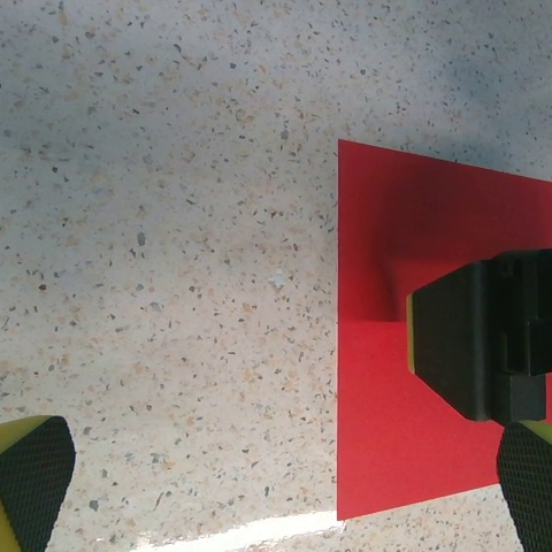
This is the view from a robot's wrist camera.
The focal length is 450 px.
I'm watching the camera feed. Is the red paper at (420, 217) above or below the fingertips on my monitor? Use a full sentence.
The red paper at (420, 217) appears above the fingertips in the image.
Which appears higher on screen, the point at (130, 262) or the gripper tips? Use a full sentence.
In the picture, the point at (130, 262) appears higher than the gripper tips.
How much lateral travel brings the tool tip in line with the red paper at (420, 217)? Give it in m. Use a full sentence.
The TCP must translate sideways to align with the red paper at (420, 217), by 0.075 meters to the right.
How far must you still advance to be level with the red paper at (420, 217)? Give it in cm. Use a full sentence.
The approach-axis offset between the TCP and the red paper at (420, 217) is 17.1 centimeters.
